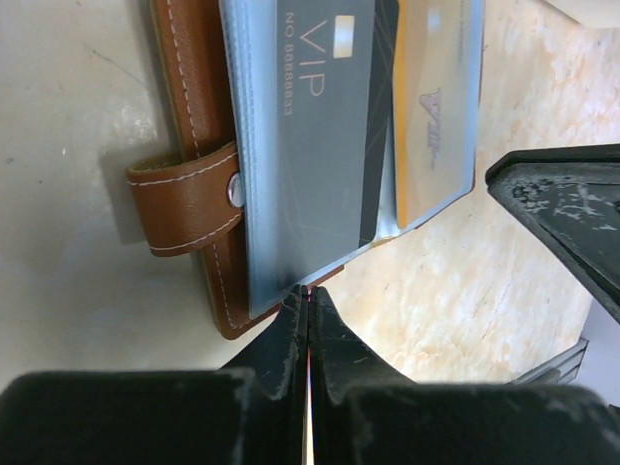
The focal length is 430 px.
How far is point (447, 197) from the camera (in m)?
0.198
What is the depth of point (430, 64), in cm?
16.0
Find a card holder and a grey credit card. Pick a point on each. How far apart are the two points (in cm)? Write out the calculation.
Card holder: at (191, 220), depth ≈ 10.2 cm
Grey credit card: at (309, 47), depth ≈ 11.1 cm
Offset in the image plane ≈ 5.3 cm
Depth offset = 11.1 − 10.2 = 0.9 cm
Distance = √(offset in the image plane² + depth offset²) = √(5.3² + 0.9²) = 5.4 cm
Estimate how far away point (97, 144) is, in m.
0.096
